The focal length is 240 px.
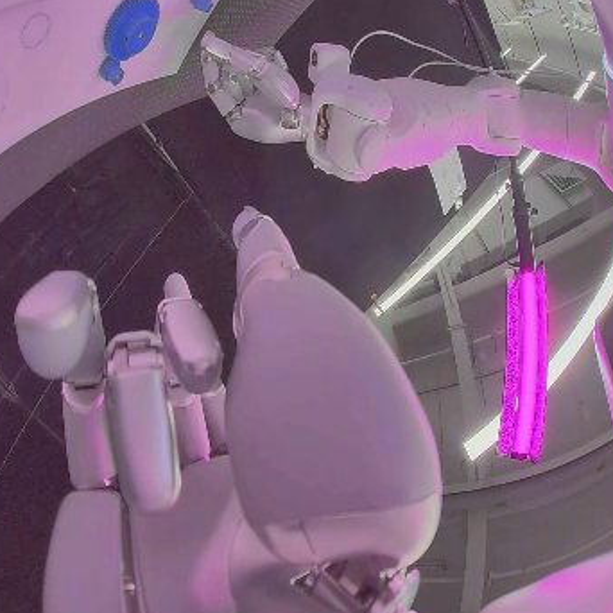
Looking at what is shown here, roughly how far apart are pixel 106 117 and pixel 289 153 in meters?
0.85

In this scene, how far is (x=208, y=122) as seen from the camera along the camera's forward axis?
32.40 inches

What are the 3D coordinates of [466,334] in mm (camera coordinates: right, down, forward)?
(1840, 239, 2494)

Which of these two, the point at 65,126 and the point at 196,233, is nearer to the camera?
the point at 65,126

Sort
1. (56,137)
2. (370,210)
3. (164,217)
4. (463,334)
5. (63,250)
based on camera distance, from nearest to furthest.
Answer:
(56,137) < (63,250) < (164,217) < (370,210) < (463,334)

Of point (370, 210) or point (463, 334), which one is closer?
point (370, 210)

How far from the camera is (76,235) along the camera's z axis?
1.685ft

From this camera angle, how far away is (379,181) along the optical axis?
3.596 feet

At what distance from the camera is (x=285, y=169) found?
997mm

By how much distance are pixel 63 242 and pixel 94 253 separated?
0.11m

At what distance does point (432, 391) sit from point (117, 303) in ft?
10.38

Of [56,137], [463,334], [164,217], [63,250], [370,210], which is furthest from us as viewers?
[463,334]

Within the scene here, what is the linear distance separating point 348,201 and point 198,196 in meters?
0.69

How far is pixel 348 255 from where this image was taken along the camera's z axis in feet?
4.11

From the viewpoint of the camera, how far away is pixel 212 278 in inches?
37.44

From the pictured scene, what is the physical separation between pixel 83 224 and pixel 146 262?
0.25 metres

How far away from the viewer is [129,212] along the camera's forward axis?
2.230 ft

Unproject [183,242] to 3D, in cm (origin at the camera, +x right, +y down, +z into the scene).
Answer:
(-47.8, -20.7, 85.9)

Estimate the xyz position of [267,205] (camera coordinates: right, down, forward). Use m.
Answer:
(-0.165, -0.367, 1.049)

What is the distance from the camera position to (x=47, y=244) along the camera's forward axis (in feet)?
1.41

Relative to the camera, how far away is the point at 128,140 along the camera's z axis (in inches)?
25.55

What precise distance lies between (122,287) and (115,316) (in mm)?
84

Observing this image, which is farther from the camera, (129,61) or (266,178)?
(266,178)
